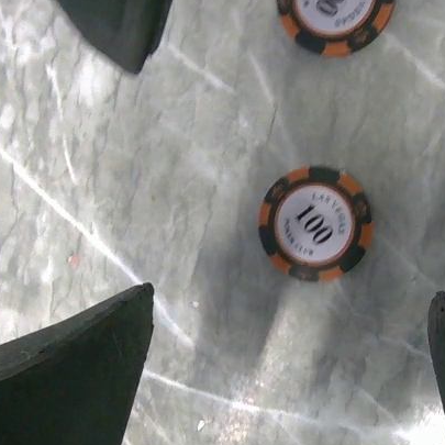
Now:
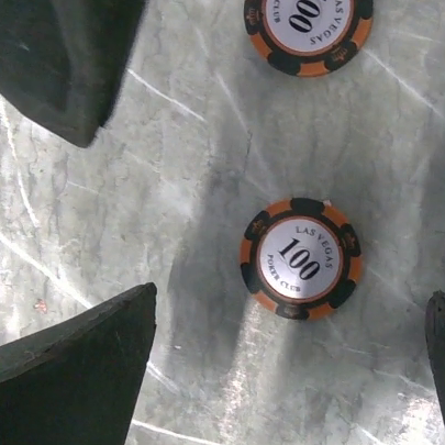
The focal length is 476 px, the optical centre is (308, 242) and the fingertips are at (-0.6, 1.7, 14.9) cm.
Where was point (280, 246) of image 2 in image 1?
[297, 211]
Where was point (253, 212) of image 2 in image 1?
[273, 178]
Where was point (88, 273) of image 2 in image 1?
[118, 230]
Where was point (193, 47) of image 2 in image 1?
[229, 27]
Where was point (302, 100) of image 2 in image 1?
[325, 77]
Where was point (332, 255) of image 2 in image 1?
[345, 221]
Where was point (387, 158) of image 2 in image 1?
[401, 133]
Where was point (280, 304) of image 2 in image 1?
[293, 266]
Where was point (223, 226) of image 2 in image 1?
[245, 190]
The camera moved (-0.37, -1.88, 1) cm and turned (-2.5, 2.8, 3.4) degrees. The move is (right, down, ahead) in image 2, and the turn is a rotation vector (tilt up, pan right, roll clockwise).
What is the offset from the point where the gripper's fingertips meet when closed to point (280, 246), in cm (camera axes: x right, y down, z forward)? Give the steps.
Match in image 1: (297, 211)
Lens distortion: small
With the camera's turn undone = (297, 211) rotated by (2.5, -2.8, -3.4) degrees = (271, 191)
Parallax in y = 191 − 246 = -55 px
Pixels from centre = 191 − 242 = -51 px
Depth = (focal length × move down − pixels from centre × move ahead) ÷ parallax = (476 × (-1.88) − (-51) × 1) ÷ (-55) = (-894.88 − (-51)) ÷ (-55) = -843.88 ÷ (-55) = 15.3 cm
Right of the camera = (x − centre x) × depth ÷ focal length = (280 − 308) × 15.3 ÷ 476 = -0.9 cm
Down from the camera = (y − centre y) × depth ÷ focal length = (246 − 242) × 15.3 ÷ 476 = 0.1 cm
From the fingertips = (right, down, depth) − fingertips = (-0.9, 0.1, 15.3) − (-0.6, 1.7, 14.9) = (-0.3, -1.6, 0.4) cm
Between the fingers? maybe
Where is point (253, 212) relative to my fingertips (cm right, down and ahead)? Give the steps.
Match in image 1: (273, 178)
Lens distortion: small
With the camera's turn undone = (273, 178) rotated by (2.5, -2.8, -3.4) degrees = (245, 159)
Parallax in y = 159 − 212 = -53 px
Pixels from centre = 159 − 242 = -83 px
Depth = (focal length × move down − pixels from centre × move ahead) ÷ parallax = (476 × (-1.88) − (-83) × 1) ÷ (-53) = (-894.88 − (-83)) ÷ (-53) = -811.88 ÷ (-53) = 15.3 cm
Right of the camera = (x − centre x) × depth ÷ focal length = (253 − 308) × 15.3 ÷ 476 = -1.8 cm
Down from the camera = (y − centre y) × depth ÷ focal length = (212 − 242) × 15.3 ÷ 476 = -1.0 cm
From the fingertips = (right, down, depth) − fingertips = (-1.8, -1.0, 15.3) − (-0.6, 1.7, 14.9) = (-1.2, -2.7, 0.4) cm
Between the fingers? no
